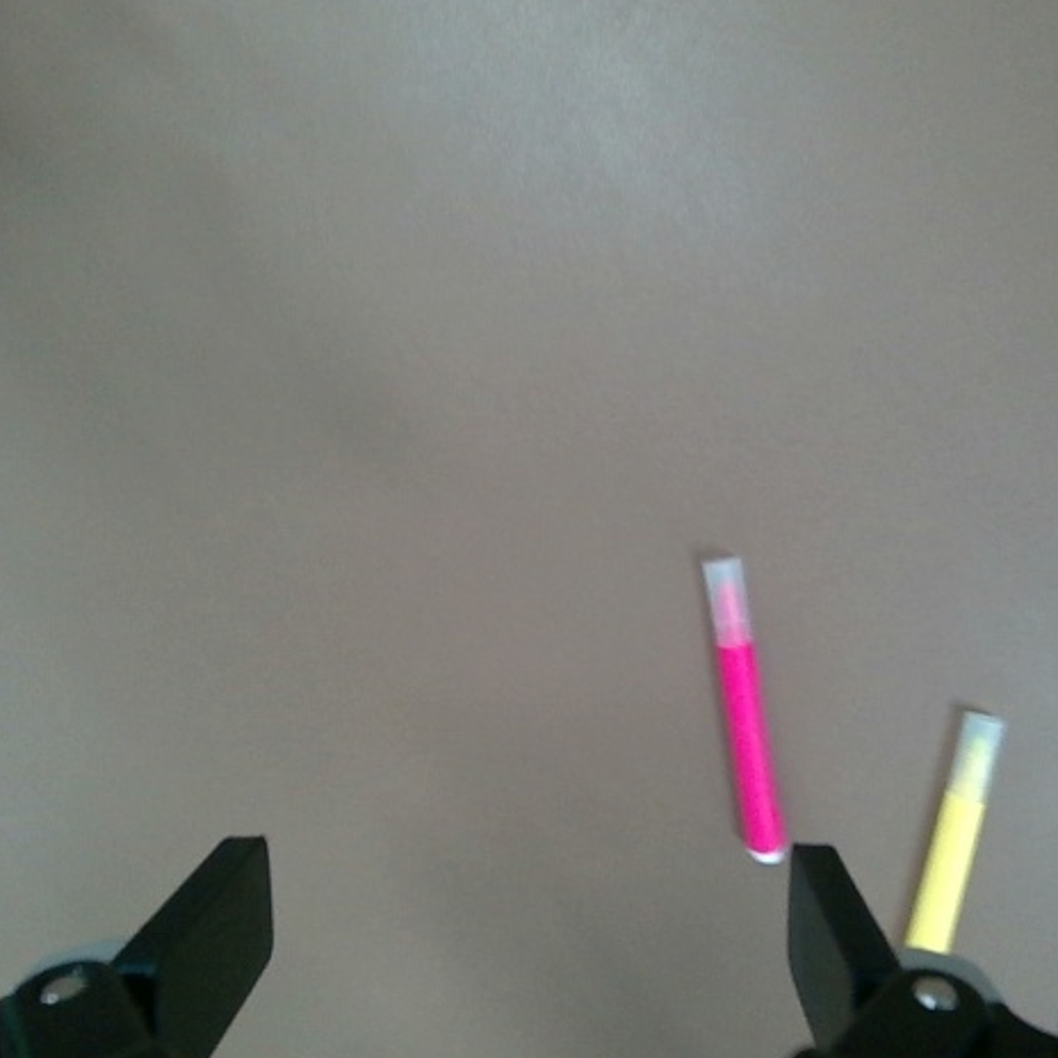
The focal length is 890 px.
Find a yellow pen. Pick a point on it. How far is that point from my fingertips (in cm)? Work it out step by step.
Where the fingertips would meet: pixel (538, 865), depth ≈ 16.4 cm
Yellow pen: pixel (951, 831), depth ≈ 37.5 cm
Ahead = object depth − fingertip depth = 37.5 − 16.4 = 21.1 cm
Right of the fingertips ≈ 16.3 cm
Down from the fingertips ≈ 6.3 cm
Total distance = √(ahead² + right² + down²) = √(21.1² + 16.3² + 6.3²) = 27.4 cm
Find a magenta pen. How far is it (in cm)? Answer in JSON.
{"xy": [744, 710], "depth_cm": 37.3}
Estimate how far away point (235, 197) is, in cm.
36.8
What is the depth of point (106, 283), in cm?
37.7
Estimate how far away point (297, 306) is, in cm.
37.2
